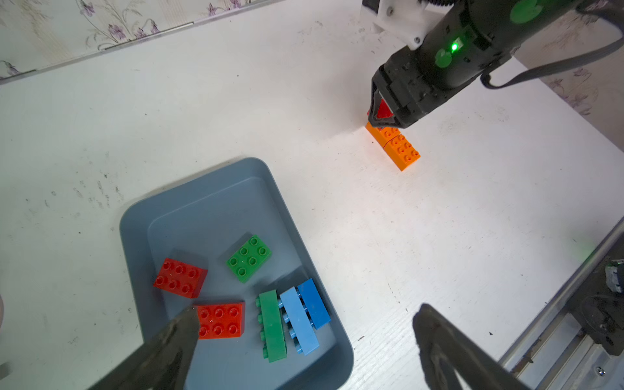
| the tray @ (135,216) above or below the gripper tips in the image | above |
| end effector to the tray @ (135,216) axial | 167 millimetres |
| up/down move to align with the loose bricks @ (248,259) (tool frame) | 102 millimetres down |
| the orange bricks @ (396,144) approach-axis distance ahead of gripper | 285 millimetres |
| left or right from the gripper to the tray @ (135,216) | left |
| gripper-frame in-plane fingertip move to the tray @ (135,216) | 215 millimetres left, 61 millimetres down |
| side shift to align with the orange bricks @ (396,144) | 141 millimetres right |
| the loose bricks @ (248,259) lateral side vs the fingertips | left |
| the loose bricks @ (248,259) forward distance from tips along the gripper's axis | 142 millimetres |
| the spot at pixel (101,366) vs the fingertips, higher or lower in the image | lower |
